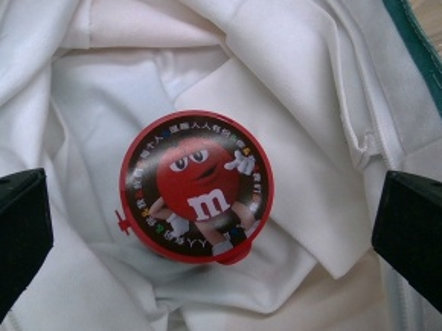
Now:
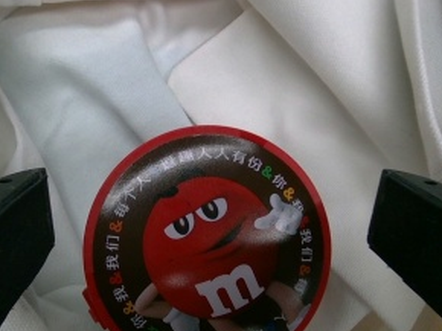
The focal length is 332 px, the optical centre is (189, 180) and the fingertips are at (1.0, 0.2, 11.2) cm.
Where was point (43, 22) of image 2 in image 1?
[87, 60]
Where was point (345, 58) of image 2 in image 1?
[295, 87]
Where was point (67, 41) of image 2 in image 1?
[104, 73]
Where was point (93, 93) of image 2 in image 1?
[120, 108]
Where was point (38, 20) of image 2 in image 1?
[84, 59]
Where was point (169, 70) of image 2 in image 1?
[176, 97]
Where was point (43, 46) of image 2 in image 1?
[87, 76]
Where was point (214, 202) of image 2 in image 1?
[200, 152]
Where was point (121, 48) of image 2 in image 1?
[141, 79]
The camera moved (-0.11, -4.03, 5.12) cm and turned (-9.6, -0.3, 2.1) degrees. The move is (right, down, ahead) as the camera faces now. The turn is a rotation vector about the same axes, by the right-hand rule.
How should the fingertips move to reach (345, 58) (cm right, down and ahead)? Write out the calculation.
Match in image 1: (295, 87)
Lens distortion: small
With the camera's turn undone = (295, 87) rotated by (9.6, 0.3, -2.1) degrees = (299, 19)
Disparity in x = 299 - 345 = -46 px
Pixels from centre = 299 - 189 = 110 px
Depth = (focal length · move right - pixels from centre · move ahead) / disparity = (332 · (-0.11) - 110 · 5.12) / (-46) = (-36.52 - 563.2) / (-46) = -599.72 / (-46) = 13.0 cm
Right of the camera = (x - centre x) · depth / focal length = (345 - 189) · 13.0 / 332 = 6.1 cm
Down from the camera = (y - centre y) · depth / focal length = (58 - 180) · 13.0 / 332 = -4.8 cm
Offset = (right, down, depth) - fingertips = (6.1, -4.8, 13.0) - (1.0, 0.2, 11.2) = (5.1, -5.0, 1.8) cm
Between the fingers? no
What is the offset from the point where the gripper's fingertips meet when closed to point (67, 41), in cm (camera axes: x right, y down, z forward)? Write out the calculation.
Match in image 1: (104, 73)
Lens distortion: small
With the camera's turn undone = (104, 73) rotated by (9.6, 0.3, -2.1) degrees = (95, 11)
Disparity in y = 11 - 41 = -30 px
Pixels from centre = 11 - 180 = -169 px
Depth = (focal length · move down - pixels from centre · move ahead) / disparity = (332 · (-4.03) - (-169) · 5.12) / (-30) = (-1337.96 - (-865.28)) / (-30) = -472.68 / (-30) = 15.8 cm
Right of the camera = (x - centre x) · depth / focal length = (67 - 189) · 15.8 / 332 = -5.8 cm
Down from the camera = (y - centre y) · depth / focal length = (41 - 180) · 15.8 / 332 = -6.6 cm
Offset = (right, down, depth) - fingertips = (-5.8, -6.6, 15.8) - (1.0, 0.2, 11.2) = (-6.8, -6.8, 4.6) cm
Between the fingers? no
